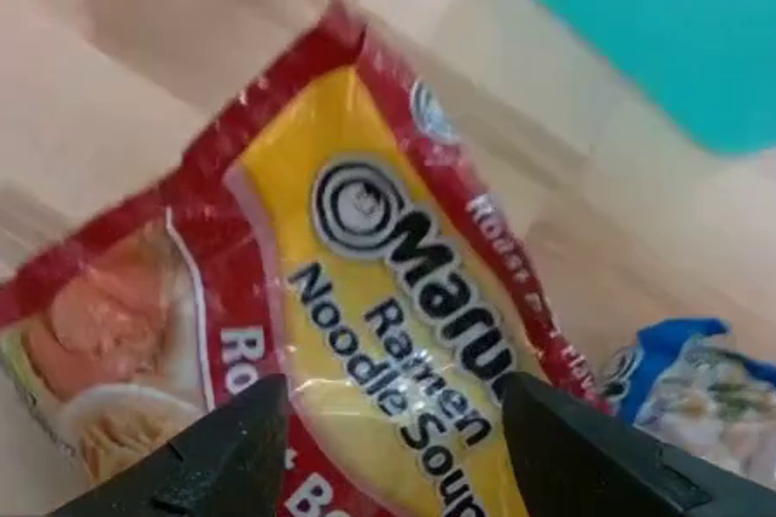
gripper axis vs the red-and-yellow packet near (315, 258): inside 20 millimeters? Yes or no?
No

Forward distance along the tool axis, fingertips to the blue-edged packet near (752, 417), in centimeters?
Still 1.4 centimeters.

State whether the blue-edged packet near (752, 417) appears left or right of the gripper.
I'm going with right.

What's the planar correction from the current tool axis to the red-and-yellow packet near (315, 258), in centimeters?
Go 2.0 centimeters to the left and 2.4 centimeters up.

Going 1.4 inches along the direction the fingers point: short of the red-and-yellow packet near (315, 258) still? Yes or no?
No

